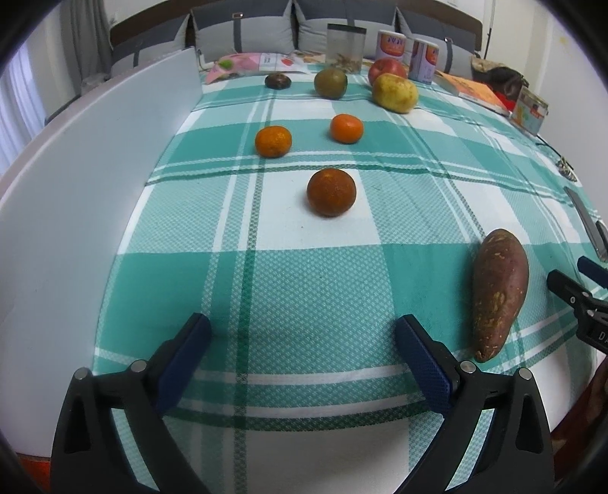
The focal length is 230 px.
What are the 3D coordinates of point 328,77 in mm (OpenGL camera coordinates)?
(37, 235, -253)

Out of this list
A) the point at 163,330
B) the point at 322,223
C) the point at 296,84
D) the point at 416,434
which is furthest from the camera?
the point at 296,84

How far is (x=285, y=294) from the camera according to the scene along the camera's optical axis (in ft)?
0.399

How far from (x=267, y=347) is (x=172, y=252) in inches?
3.47

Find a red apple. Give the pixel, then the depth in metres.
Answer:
(387, 69), 0.267 metres

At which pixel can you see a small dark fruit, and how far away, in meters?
(277,80), 0.298 meters

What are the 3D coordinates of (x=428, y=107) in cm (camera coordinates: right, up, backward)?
(21.0, 23.6, -29.0)

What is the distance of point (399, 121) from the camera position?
0.793 ft

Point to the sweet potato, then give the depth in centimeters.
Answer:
[499,292], 8.7 centimeters

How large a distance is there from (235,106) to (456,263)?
12.56 inches

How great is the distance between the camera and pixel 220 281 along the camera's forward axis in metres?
0.126

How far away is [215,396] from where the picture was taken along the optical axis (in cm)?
9.1

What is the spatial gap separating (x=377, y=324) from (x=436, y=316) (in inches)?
1.43

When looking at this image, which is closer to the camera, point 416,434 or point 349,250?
point 416,434

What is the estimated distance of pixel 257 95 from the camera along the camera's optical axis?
0.292 m

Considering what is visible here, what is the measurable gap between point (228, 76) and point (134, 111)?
12.80 inches

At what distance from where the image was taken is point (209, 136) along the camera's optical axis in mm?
222

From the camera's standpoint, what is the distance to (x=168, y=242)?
14.2cm

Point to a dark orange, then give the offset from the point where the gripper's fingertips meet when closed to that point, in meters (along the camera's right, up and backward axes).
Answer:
(331, 192), offset (0.019, 0.070, -0.006)

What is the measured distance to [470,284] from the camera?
0.394 ft

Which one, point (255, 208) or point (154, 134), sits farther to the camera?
point (154, 134)

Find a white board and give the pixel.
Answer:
(95, 152)

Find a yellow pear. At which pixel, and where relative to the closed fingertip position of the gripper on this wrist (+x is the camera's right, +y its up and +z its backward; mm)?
(395, 93), offset (121, 237, -103)
